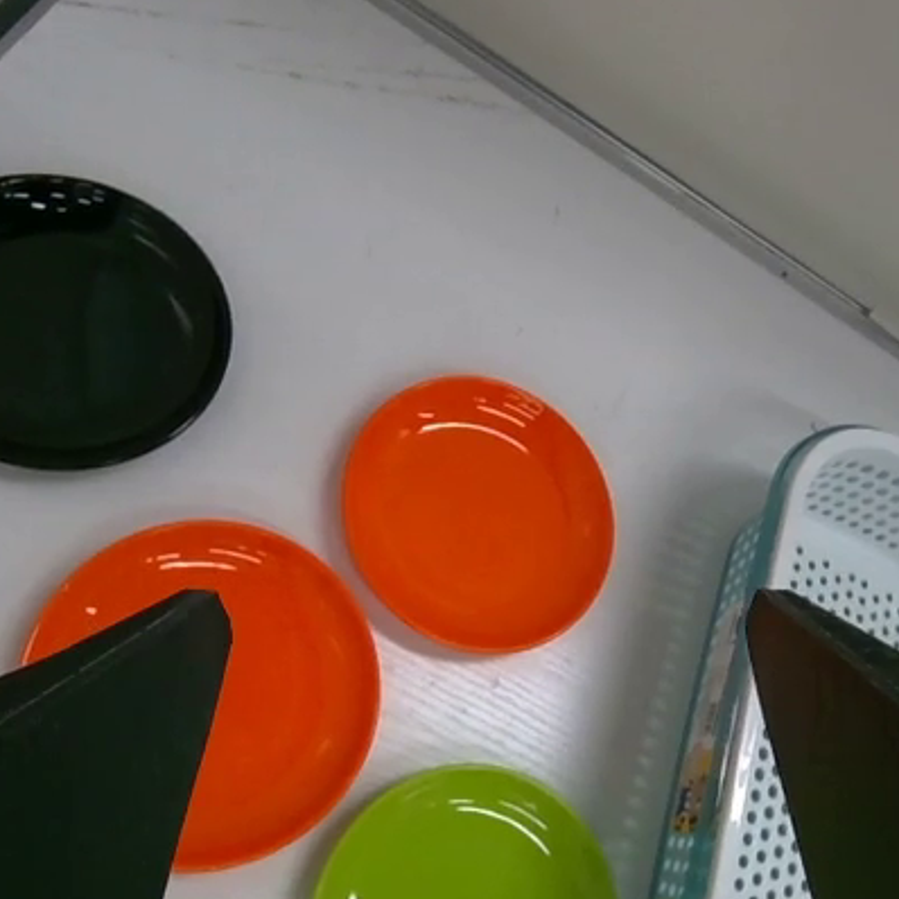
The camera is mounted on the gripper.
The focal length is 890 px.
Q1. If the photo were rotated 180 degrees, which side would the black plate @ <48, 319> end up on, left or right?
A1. right

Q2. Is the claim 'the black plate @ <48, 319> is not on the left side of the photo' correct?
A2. no

